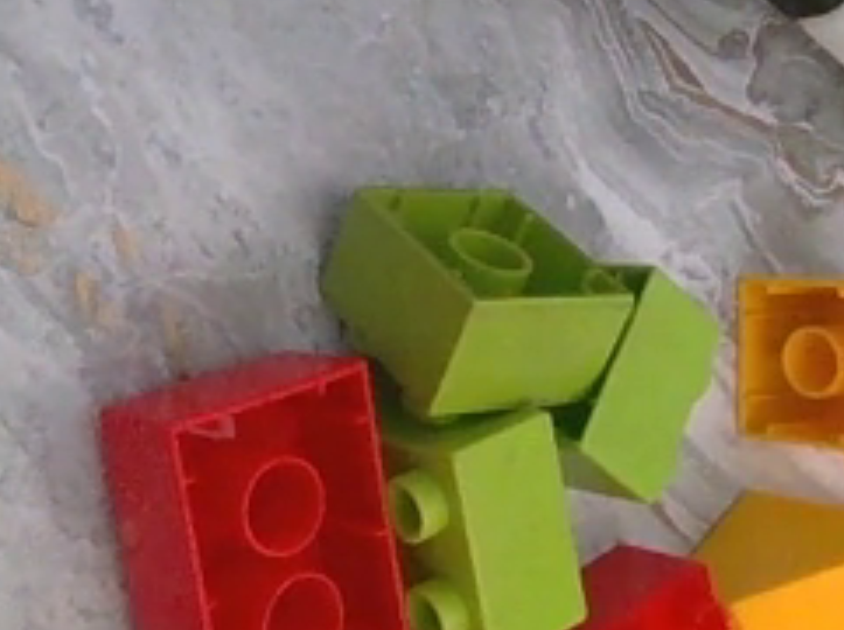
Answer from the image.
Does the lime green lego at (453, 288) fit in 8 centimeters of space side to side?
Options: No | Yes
Yes
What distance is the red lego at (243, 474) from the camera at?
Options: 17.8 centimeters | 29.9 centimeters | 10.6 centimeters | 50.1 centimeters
17.8 centimeters
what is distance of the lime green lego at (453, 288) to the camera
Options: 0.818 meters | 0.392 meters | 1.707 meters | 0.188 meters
0.188 meters
